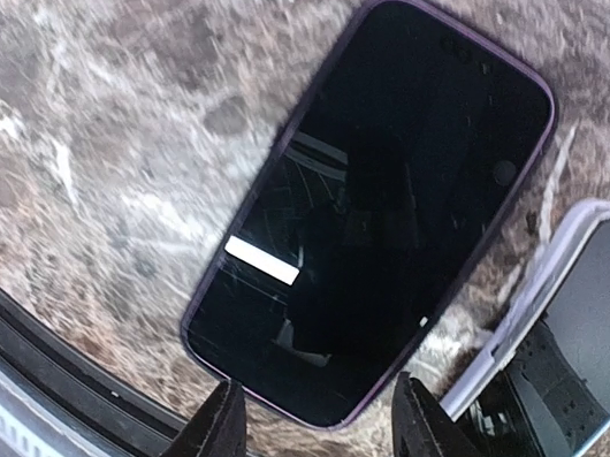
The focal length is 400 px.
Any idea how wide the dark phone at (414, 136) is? Around 73 millimeters across.
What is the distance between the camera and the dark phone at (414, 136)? Estimated at 116 millimeters.
